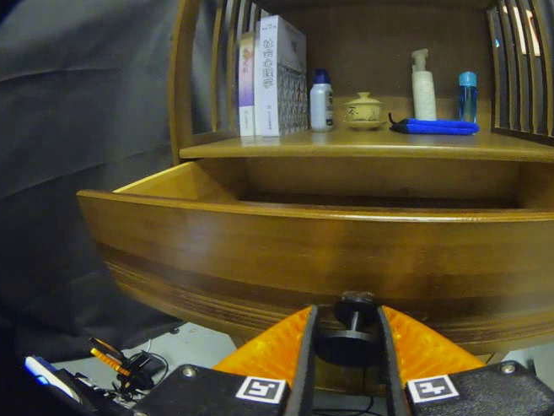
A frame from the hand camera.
Checking: how far is the point at (217, 348) from the worktop seen at (381, 144)?
a. 41cm b. 19cm c. 192cm d. 89cm
d. 89cm
Measure how far the drawer knob seen at (353, 310) and the bottles seen at (423, 85) are from each other.
a. 50cm b. 84cm
a. 50cm
Range to the worktop seen at (381, 144)?
a. 28cm b. 13cm
a. 28cm
Compute the norm of the vector from the point at (505, 192) to the point at (222, 290).
a. 47cm b. 24cm
a. 47cm
